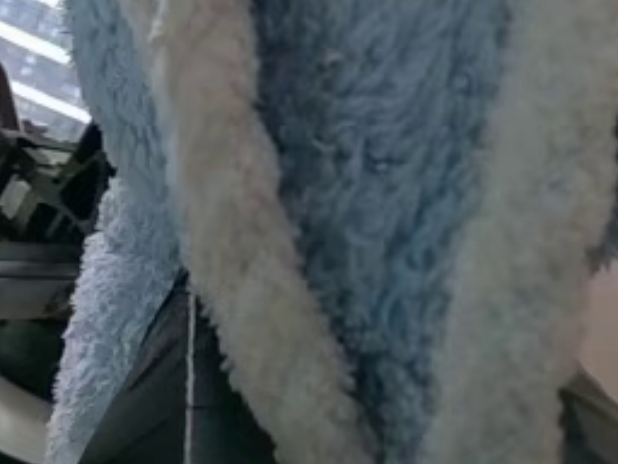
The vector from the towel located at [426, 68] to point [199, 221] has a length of 18 mm.
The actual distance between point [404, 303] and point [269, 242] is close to 9 mm.
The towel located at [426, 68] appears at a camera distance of 64 mm.
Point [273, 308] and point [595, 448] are 22 mm apart.
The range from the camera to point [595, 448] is 63 mm.
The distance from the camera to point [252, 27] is 64 mm.
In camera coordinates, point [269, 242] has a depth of 62 mm.
